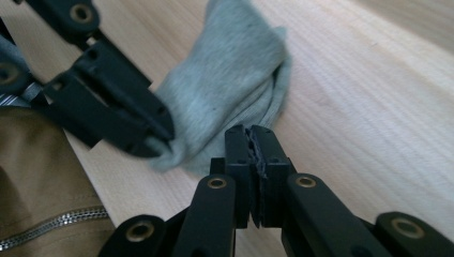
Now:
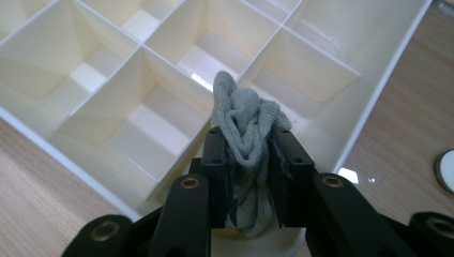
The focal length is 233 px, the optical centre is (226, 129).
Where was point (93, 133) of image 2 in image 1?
out of view
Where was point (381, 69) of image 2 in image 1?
out of view
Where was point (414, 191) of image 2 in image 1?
out of view
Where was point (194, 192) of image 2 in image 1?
on the gripper
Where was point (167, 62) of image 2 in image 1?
out of view
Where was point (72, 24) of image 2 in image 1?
out of view
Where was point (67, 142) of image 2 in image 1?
out of view
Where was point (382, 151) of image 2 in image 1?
out of view
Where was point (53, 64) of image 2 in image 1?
out of view
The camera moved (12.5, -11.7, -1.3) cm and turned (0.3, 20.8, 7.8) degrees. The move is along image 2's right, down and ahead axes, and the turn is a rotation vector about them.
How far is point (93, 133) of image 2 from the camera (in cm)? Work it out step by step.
Same point in image 1: out of view, so can't triangulate
Depth ≈ 14.6 cm
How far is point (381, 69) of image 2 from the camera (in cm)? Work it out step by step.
Same point in image 1: out of view, so can't triangulate
Depth ≈ 11.4 cm
